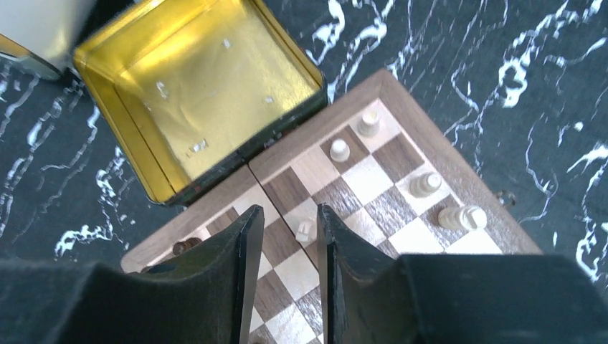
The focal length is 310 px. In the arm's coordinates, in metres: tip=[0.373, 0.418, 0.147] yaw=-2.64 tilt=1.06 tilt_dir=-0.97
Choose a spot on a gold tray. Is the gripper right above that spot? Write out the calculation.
Gold tray: at (201, 78)
Where the gripper would land: (320, 220)
Gap right in the picture ~ -0.114 m
Gap up in the picture ~ 0.140 m
Picture right, in the arm's axes = (cos(yaw), sin(yaw)) = (cos(-2.64), sin(-2.64)) = (-0.877, -0.481)
Picture up, in the arm's axes = (-sin(yaw), cos(yaw)) = (0.481, -0.877)
Move = gap right * picture right + gap up * picture up = -0.114 * (-0.877, -0.481) + 0.140 * (0.481, -0.877) = (0.167, -0.068) m
New position = tip + move = (0.373, 0.418) + (0.167, -0.068) = (0.540, 0.350) m
Distance to move = sqrt(0.167**2 + (-0.068)**2) = 0.180 m
Lined up (within 0.02 m)? 0.180 >= 0.02, so no
